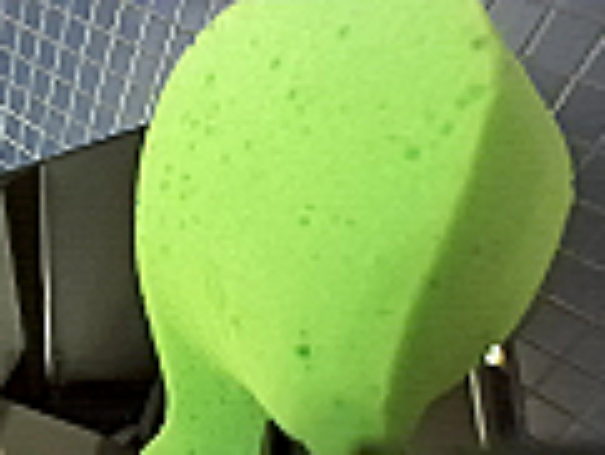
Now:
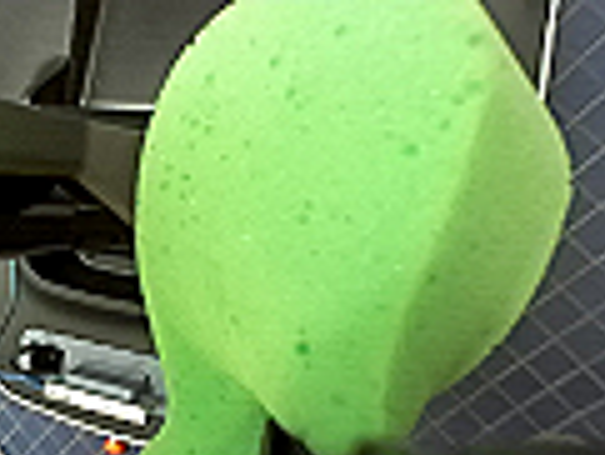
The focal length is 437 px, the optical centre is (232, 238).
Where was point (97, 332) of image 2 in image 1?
out of view
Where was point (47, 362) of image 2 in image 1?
out of view
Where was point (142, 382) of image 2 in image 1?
out of view
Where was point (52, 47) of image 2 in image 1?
[7, 338]
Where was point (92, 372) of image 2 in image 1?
out of view
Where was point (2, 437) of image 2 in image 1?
out of view
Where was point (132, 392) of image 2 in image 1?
out of view
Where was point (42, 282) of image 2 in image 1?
out of view
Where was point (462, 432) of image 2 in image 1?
out of view
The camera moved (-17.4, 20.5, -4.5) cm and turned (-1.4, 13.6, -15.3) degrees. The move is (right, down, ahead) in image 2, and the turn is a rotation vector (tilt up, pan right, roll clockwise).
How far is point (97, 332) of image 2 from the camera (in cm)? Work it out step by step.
In image 1: out of view, so can't triangulate
Depth ≈ 42.0 cm
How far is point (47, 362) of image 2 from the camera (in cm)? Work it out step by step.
In image 1: out of view, so can't triangulate
Depth ≈ 43.3 cm
